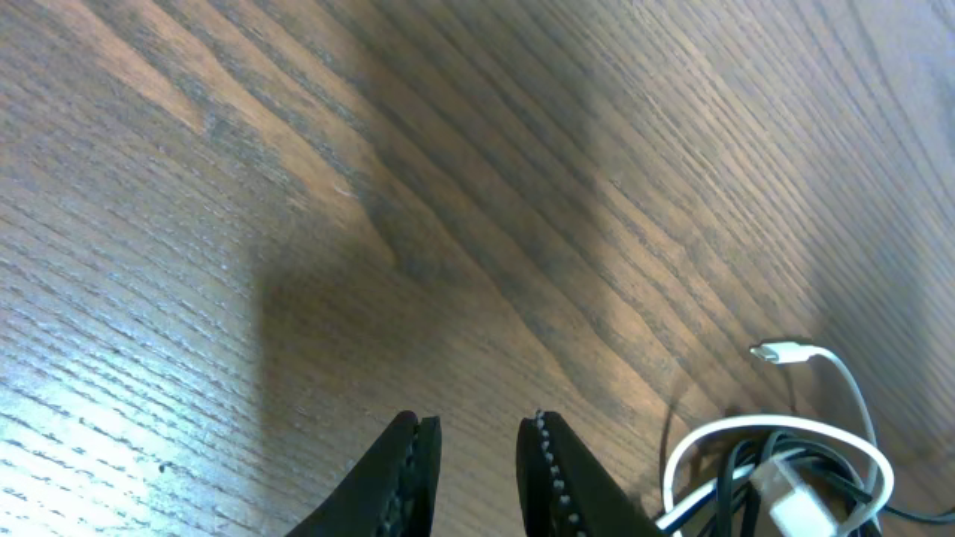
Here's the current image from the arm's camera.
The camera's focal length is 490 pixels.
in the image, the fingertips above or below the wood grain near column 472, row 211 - Below.
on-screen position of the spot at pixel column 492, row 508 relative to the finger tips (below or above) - Below.
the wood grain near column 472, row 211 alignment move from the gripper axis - Left by 0.2 centimeters, then up by 2.1 centimeters.
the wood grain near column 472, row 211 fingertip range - 7.9 centimeters.
